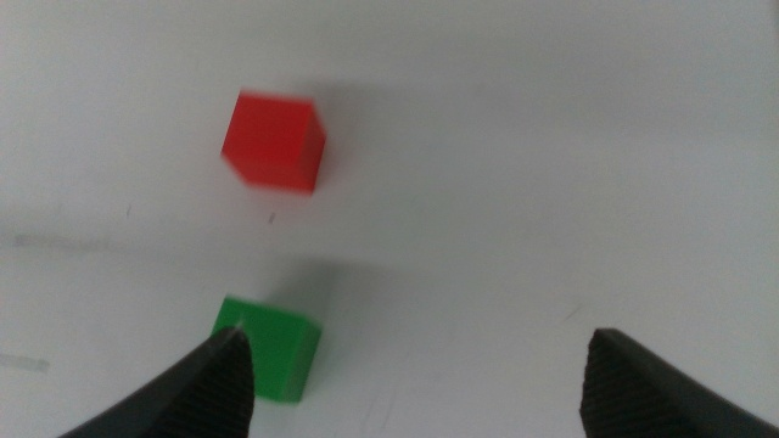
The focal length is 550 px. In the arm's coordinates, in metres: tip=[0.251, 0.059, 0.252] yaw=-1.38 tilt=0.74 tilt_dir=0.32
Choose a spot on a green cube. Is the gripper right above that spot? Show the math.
Green cube: pixel (270, 351)
Where the gripper would land: (441, 411)
Gap right in the image ≈ -0.090 m
Gap up in the image ≈ 0.028 m
Image right, in the arm's axes = (cos(yaw), sin(yaw)) = (cos(-1.38), sin(-1.38)) = (0.190, -0.982)
Image up, in the arm's axes = (-sin(yaw), cos(yaw)) = (0.982, 0.190)
Move = gap right × image right + gap up × image up = -0.090 × (0.190, -0.982) + 0.028 × (0.982, 0.190) = (0.010, 0.094) m
Target = tip + move = (0.251, 0.059) + (0.010, 0.094) = (0.261, 0.153) m
Length of the move = √(0.010² + 0.094²) = 0.095 m
Lined up (within 0.02 m)? 0.095 ≥ 0.02, so no
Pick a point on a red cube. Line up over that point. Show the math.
Red cube: pixel (274, 141)
Where the gripper would land: (441, 411)
Gap right in the image ≈ -0.096 m
Gap up in the image ≈ 0.150 m
Image right, in the arm's axes = (cos(yaw), sin(yaw)) = (cos(-1.38), sin(-1.38)) = (0.190, -0.982)
Image up, in the arm's axes = (-sin(yaw), cos(yaw)) = (0.982, 0.190)
Move = gap right × image right + gap up × image up = -0.096 × (0.190, -0.982) + 0.150 × (0.982, 0.190) = (0.129, 0.123) m
Target = tip + move = (0.251, 0.059) + (0.129, 0.123) = (0.380, 0.182) m
Length of the move = √(0.129² + 0.123²) = 0.178 m
Lined up to begin with (within 0.02 m)? 0.178 ≥ 0.02, so no
